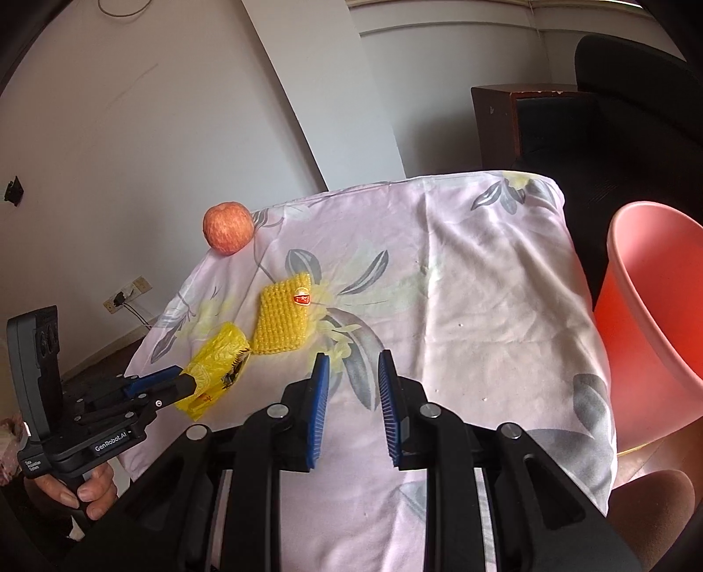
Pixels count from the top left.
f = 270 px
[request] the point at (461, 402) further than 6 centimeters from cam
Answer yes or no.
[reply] Yes
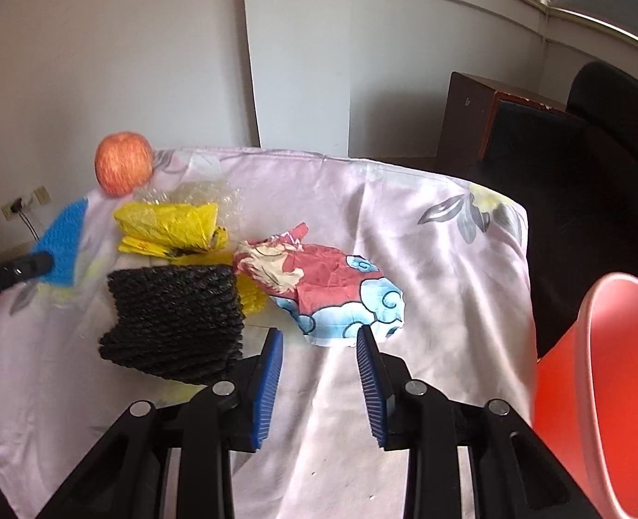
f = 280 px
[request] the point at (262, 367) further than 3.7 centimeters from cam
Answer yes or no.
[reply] Yes
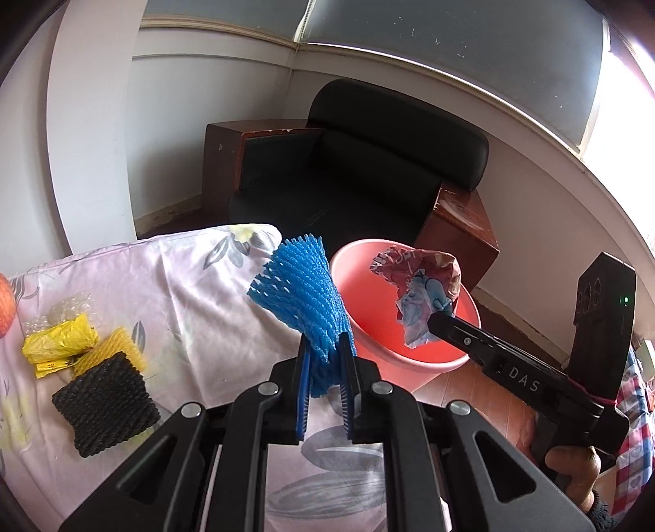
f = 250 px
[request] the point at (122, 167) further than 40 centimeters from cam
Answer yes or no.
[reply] Yes
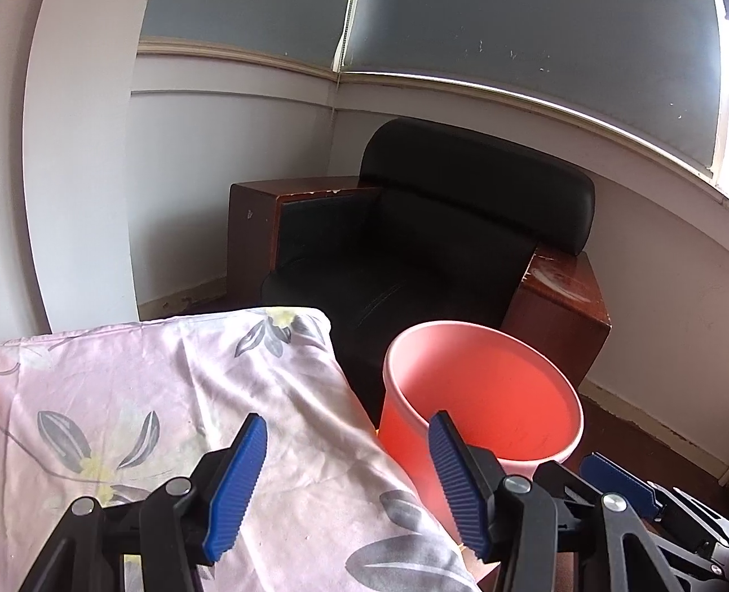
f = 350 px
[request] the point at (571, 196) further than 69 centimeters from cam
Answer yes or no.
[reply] Yes
